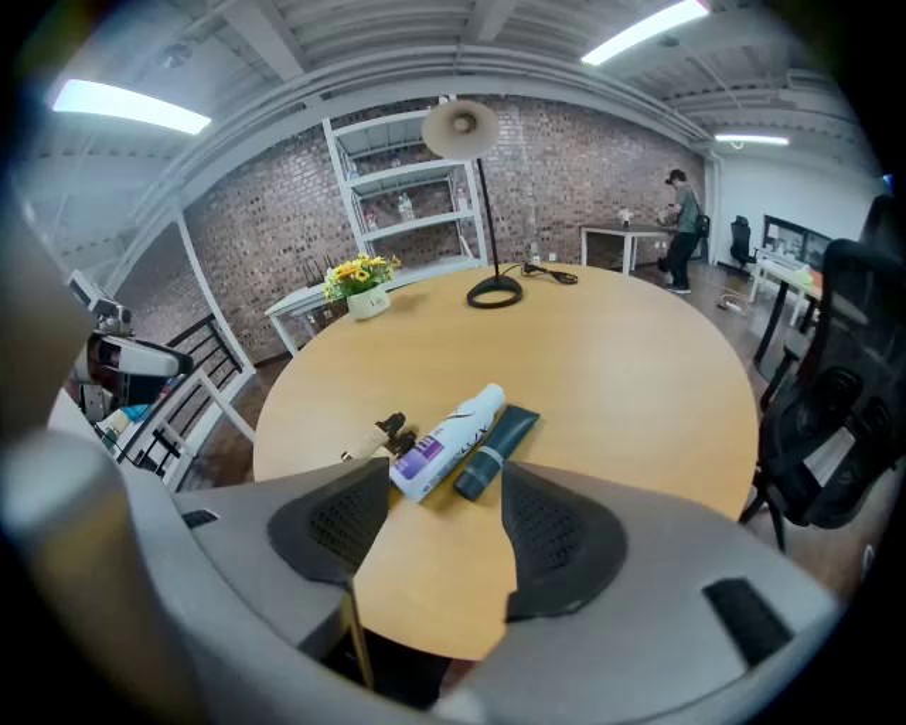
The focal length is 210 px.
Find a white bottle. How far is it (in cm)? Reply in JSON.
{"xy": [455, 439], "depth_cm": 18.6}
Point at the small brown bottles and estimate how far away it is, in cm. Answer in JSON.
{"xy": [380, 436], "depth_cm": 21.4}
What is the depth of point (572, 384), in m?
0.250
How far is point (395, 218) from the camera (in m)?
1.965
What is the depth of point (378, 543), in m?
0.143
